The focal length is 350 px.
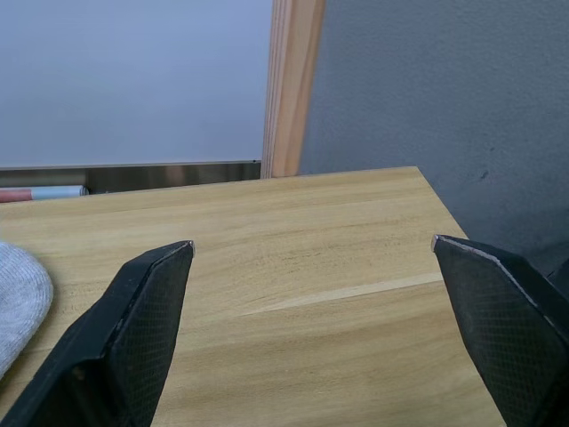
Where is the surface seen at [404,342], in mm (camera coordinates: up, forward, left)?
(-71, 187, -65)

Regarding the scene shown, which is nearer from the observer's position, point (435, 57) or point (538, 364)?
point (538, 364)

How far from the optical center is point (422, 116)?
518mm

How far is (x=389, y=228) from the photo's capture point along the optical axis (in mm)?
235

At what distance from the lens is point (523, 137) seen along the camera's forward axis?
1.858 ft

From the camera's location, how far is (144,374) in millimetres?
71

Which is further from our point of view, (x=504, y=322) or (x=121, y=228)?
(x=121, y=228)

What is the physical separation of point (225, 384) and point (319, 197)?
0.443ft

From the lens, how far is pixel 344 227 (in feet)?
0.760

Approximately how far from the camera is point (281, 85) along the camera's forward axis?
1.053ft

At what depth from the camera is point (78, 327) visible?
0.062 metres

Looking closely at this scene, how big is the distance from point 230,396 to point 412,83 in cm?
45.7

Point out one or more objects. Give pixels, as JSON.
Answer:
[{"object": "grey sock", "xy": [18, 298]}]

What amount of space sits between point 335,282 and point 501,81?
1.513ft

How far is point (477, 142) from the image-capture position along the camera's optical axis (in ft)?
1.857

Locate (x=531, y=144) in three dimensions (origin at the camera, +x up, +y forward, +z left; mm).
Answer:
(112, 581, -415)

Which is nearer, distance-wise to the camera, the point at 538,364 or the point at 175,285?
the point at 538,364

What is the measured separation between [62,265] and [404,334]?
7.48 inches
